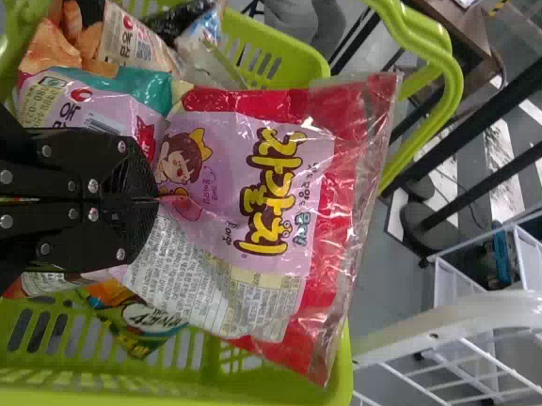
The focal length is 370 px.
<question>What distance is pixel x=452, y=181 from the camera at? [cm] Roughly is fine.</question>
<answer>~251cm</answer>
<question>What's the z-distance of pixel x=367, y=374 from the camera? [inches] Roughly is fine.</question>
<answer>~58in</answer>
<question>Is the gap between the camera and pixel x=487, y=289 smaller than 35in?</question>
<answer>nope</answer>
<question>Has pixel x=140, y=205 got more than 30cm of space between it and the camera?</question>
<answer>nope</answer>
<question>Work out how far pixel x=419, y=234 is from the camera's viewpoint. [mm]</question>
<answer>~1963mm</answer>
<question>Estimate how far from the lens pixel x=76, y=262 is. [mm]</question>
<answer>~131mm</answer>
